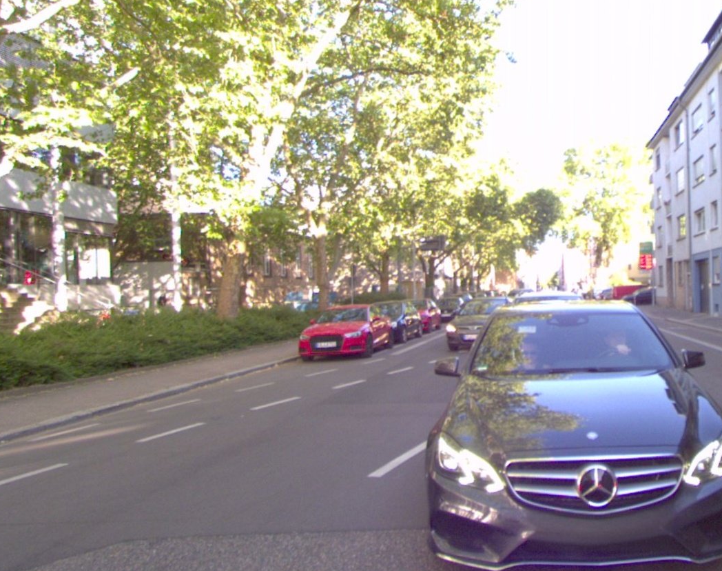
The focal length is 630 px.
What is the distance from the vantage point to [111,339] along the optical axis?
1597 centimetres

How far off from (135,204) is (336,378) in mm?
33970

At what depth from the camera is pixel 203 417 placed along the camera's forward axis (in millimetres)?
10428

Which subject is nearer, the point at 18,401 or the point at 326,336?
the point at 18,401

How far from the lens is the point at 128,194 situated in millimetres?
42817

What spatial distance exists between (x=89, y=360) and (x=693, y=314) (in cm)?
2875

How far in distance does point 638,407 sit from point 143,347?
564 inches

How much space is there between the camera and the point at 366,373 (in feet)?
47.6

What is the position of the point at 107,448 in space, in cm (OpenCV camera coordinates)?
(-286, 201, 880)

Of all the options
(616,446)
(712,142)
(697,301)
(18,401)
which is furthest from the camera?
(697,301)

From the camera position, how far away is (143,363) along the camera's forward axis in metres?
15.4

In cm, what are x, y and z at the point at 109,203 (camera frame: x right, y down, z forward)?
(-1155, -405, 3609)

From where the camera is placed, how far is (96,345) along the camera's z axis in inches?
596

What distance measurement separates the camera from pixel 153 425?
398 inches

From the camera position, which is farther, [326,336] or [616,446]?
[326,336]

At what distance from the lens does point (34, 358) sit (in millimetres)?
13133

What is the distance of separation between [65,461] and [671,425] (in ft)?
23.2

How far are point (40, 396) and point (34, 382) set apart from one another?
0.29m

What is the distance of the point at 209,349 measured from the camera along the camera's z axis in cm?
1805

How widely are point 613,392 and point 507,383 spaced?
134 cm

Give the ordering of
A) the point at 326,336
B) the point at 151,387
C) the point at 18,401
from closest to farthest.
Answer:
1. the point at 18,401
2. the point at 151,387
3. the point at 326,336

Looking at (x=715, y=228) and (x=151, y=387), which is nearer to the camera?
(x=151, y=387)

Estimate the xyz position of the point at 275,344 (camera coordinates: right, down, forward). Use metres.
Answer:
(-2.36, 1.93, 21.84)
